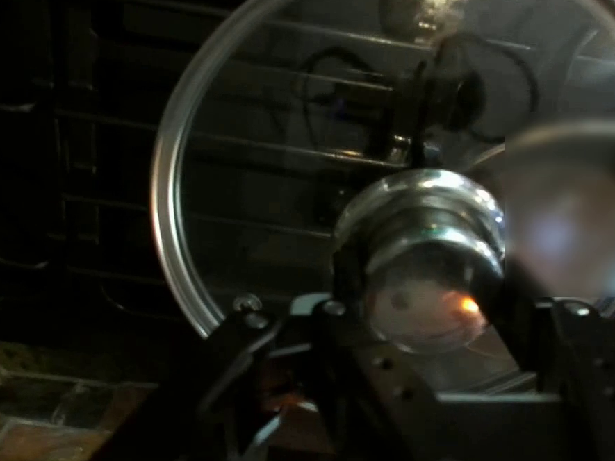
Question: Give me the direct distance from the surface at 527,103 to the surface at 520,339. No need to be exact.
Answer: Taking depth into account, the surface at 527,103 and the surface at 520,339 are 86 mm apart.

Question: Give me the direct distance from the surface at 593,80 to the surface at 207,299. No need to be exact.
Answer: Taking depth into account, the surface at 593,80 and the surface at 207,299 are 160 mm apart.

Question: Give me the direct distance from the surface at 408,425 to the surface at 581,391. No need to be exact.
Answer: Taking depth into account, the surface at 408,425 and the surface at 581,391 are 33 mm apart.

Question: If I'm looking through this camera, how far away is the surface at 527,103? No need to be exact.
Answer: As far as I can tell, the surface at 527,103 is 176 mm from the camera.

Question: Tell me the distance from the camera to the surface at 581,391. No need to be exact.
Answer: As far as I can tell, the surface at 581,391 is 87 mm from the camera.

Question: The surface at 408,425 and the surface at 520,339: how much farther off is the second one? No need to be exact.
Answer: The difference in camera distance, the surface at 520,339 minus the surface at 408,425, is 59 mm.

Question: Find how much deeper the surface at 207,299 is than the surface at 480,5 in this image. No need to be exact.
Answer: The surface at 207,299 is more remote from the camera than the surface at 480,5 by 49 mm.

Question: What is the distance between the camera and the surface at 593,80? No need to be exact.
Answer: In camera coordinates, the surface at 593,80 has a depth of 165 mm.

